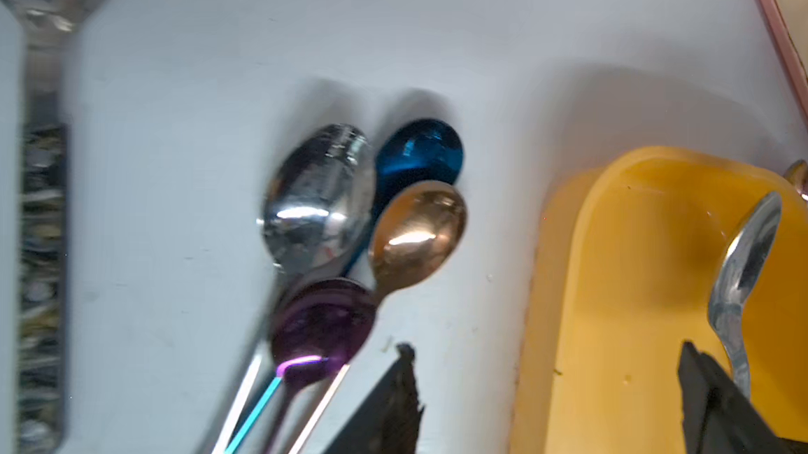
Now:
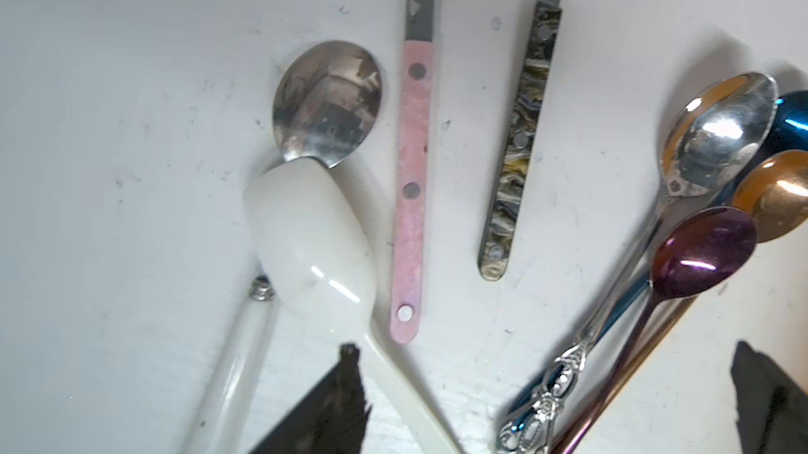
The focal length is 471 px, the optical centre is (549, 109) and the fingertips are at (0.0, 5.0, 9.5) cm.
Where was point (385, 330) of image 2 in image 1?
out of view
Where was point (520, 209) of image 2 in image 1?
[70, 365]
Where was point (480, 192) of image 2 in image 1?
[9, 365]
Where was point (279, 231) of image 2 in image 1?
out of view
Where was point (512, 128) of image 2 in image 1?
[24, 281]
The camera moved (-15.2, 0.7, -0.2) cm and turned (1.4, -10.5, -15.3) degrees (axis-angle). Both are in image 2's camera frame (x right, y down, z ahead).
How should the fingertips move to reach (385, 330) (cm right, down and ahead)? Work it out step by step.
Match in image 1: out of view, so can't triangulate
Depth ≈ 19.7 cm
Right of the camera ≈ -6.9 cm
Down from the camera ≈ 8.7 cm
From the fingertips = (right, down, depth) − fingertips = (-6.9, 8.7, 19.7) − (0.0, 5.0, 9.5) = (-6.9, 3.7, 10.2) cm
Would the fingertips close on that exact spot? no
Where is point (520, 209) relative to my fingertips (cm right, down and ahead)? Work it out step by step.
Match in image 1: (70, 365)
Lens distortion: small
Without the rotation = (70, 365) rotated by (-1.4, 10.5, 15.3) degrees = (174, 233)
Disparity in x = 174 − 520 = -346 px
Pixels from centre = 174 − 549 = -375 px
Depth = (focal length × move right − pixels from centre × move ahead) / disparity = (471 × (-15.2) − (-375) × (-0.2)) / (-346) = (-7159.2 − 75) / (-346) = -7234.2 / (-346) = 20.9 cm
Right of the camera ≈ -1.3 cm
Down from the camera ≈ 4.1 cm
From the fingertips = (right, down, depth) − fingertips = (-1.3, 4.1, 20.9) − (0.0, 5.0, 9.5) = (-1.3, -0.9, 11.4) cm
Would the fingertips close on that exact spot? no
